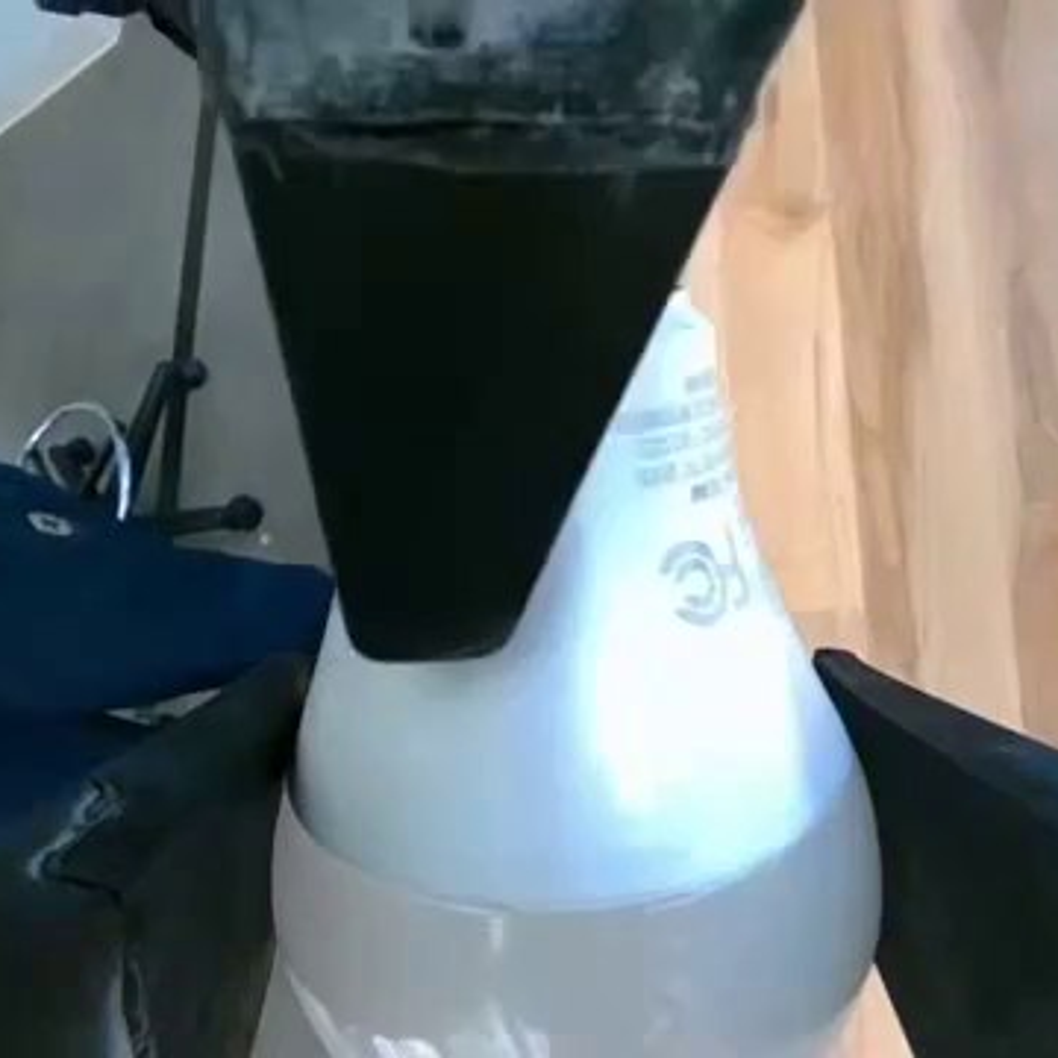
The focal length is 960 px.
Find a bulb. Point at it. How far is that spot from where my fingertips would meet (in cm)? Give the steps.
Where the fingertips would meet: pixel (565, 696), depth: about 10.9 cm
Bulb: pixel (577, 856), depth: about 7.1 cm
Forward = object depth - fingertip depth = 7.1 - 10.9 = -3.8 cm
Right of the fingertips: about -0.3 cm
Down from the fingertips: about 0.6 cm
Total distance = sqrt(forward^2 + right^2 + down^2) = sqrt((-3.8)^2 + (-0.3)^2 + 0.6^2) = 3.9 cm
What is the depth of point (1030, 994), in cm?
6.8
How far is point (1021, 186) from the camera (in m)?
0.317
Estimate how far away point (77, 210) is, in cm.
250.3
